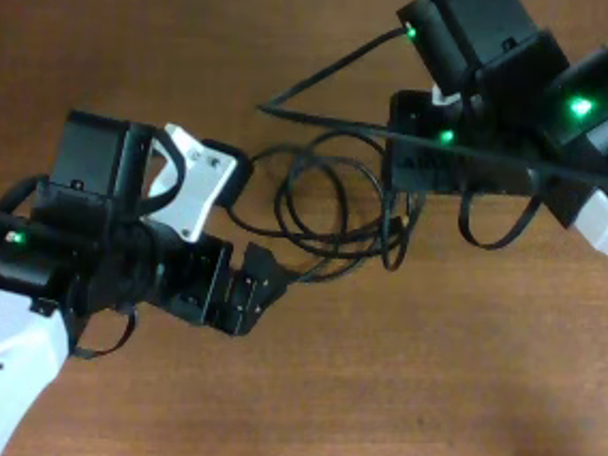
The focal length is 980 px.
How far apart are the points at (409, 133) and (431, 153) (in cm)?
1.9
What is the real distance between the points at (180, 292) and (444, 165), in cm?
21.8
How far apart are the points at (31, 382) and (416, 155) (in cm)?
27.4
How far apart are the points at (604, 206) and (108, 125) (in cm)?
30.7
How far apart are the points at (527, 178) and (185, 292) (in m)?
0.317
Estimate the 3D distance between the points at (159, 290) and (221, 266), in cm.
4.6
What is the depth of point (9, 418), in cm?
51.4
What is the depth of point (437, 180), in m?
0.637
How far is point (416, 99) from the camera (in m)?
0.636
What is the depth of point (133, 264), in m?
0.652
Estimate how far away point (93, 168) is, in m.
0.609
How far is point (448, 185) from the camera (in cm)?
63.9
